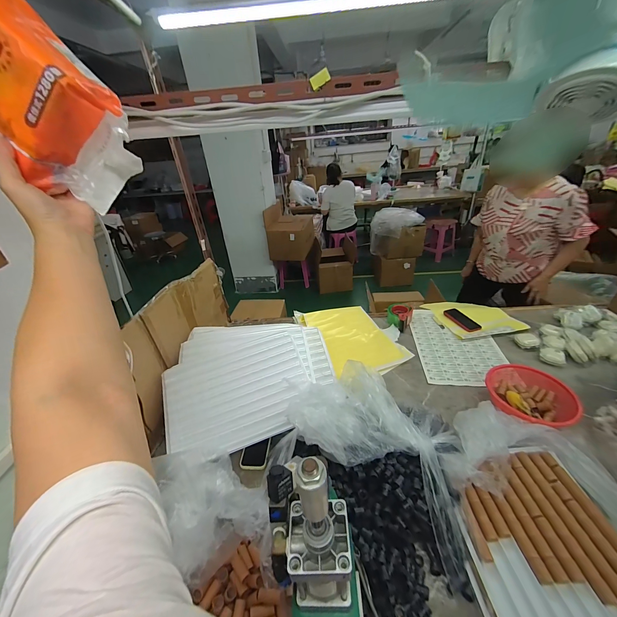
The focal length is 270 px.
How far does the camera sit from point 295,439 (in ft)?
2.432

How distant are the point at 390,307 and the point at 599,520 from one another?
947mm

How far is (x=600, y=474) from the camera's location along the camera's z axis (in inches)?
24.33

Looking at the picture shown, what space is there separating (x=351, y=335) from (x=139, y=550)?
3.808ft

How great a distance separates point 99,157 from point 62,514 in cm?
36.7

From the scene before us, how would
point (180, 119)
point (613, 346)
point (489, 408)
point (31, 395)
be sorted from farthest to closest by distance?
point (613, 346) → point (489, 408) → point (180, 119) → point (31, 395)

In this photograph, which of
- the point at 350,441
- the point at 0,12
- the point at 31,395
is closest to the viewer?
the point at 31,395

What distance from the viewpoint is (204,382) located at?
0.881 m

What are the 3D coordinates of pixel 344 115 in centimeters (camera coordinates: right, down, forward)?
(6.1, -33.2, 46.7)

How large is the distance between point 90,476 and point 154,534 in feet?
0.186

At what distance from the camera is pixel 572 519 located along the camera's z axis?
0.588m

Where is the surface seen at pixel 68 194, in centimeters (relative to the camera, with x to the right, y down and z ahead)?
(-32.4, -15.4, 36.8)

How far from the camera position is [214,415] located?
82.4 centimetres

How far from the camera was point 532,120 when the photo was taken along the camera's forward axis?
42.40 inches

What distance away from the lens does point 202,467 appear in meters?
0.665

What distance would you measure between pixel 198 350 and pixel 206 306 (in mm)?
337

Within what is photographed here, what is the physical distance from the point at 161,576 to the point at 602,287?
2.478 meters

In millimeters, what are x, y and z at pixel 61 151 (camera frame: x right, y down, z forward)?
(-287, -182, 315)

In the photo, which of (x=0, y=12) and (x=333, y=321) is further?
(x=333, y=321)

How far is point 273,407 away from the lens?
2.749 feet

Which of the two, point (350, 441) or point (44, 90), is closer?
point (44, 90)

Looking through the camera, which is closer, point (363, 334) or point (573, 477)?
point (573, 477)

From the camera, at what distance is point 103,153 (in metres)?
0.330
